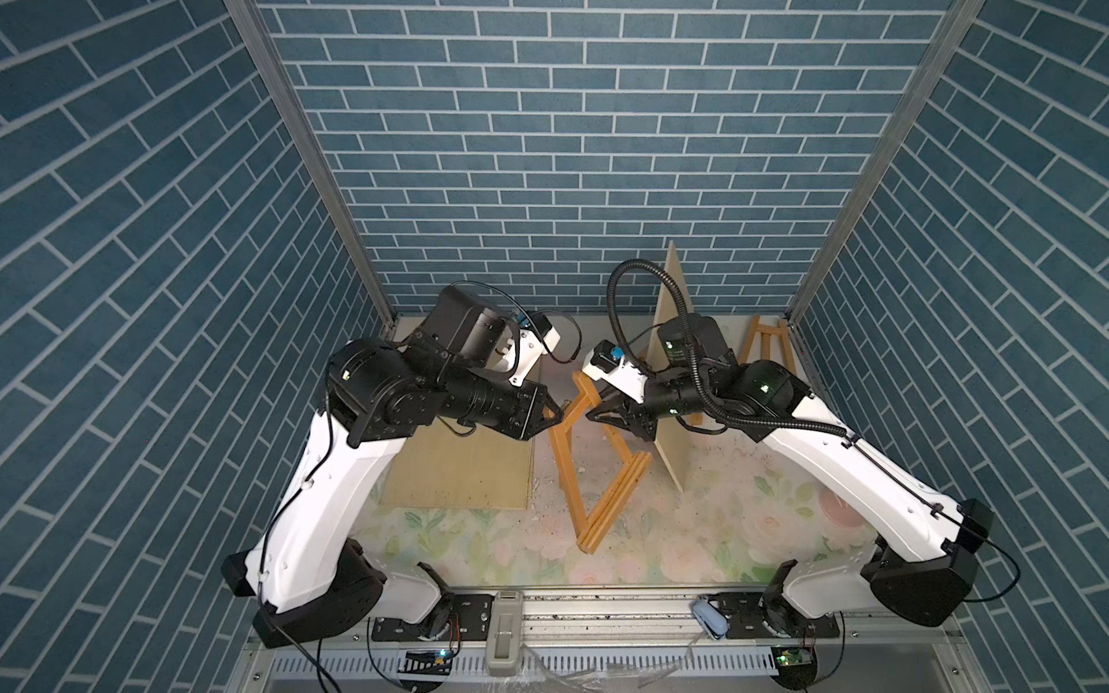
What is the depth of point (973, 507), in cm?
41.9
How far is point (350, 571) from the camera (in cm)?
44.3
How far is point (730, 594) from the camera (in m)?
0.77
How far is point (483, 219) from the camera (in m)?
1.03
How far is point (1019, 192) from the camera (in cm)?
63.4
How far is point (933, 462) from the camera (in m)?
0.79
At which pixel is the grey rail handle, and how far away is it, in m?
(505, 630), 0.723 m
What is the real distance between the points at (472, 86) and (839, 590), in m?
1.01
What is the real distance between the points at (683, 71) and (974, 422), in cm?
79.2
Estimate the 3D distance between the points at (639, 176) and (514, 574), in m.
0.86
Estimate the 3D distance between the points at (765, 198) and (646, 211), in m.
0.28
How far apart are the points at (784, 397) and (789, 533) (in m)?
0.55
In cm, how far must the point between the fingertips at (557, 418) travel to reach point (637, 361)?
13.0
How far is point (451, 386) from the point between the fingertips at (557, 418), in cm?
18.5
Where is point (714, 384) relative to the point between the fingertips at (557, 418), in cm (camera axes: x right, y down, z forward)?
18.5, -5.1, -6.8
